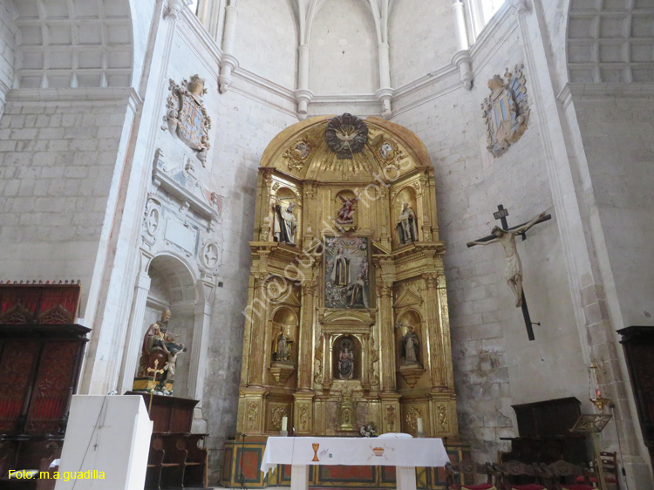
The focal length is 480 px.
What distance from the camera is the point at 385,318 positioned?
461 inches

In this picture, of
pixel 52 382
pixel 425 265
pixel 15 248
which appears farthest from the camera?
pixel 425 265

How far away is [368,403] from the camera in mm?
11078

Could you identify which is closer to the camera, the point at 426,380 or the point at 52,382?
the point at 52,382

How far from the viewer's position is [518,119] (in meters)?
10.6

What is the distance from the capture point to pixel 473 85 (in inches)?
514

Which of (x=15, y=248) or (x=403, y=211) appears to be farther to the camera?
(x=403, y=211)

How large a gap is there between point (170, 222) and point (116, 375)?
348 cm

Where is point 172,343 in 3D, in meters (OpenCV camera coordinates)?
(-2.86, 1.83, 8.96)

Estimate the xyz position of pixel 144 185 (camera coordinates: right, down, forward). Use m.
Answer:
(-3.43, -1.12, 9.09)

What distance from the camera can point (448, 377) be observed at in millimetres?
10477

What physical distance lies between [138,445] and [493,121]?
10492mm

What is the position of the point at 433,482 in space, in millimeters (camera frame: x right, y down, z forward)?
(2106, 4686, 9547)

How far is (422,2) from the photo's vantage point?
15.5 metres

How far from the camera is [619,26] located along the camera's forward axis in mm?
8836

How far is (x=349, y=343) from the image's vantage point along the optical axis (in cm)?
1177

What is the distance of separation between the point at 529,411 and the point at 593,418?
10.3 ft

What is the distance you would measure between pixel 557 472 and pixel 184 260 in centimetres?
789

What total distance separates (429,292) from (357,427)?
11.4 ft

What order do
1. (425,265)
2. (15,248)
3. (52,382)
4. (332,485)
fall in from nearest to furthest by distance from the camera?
(52,382), (15,248), (332,485), (425,265)

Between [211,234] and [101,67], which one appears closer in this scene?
[101,67]

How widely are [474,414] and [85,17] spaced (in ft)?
36.1

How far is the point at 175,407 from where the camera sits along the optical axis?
8.79m
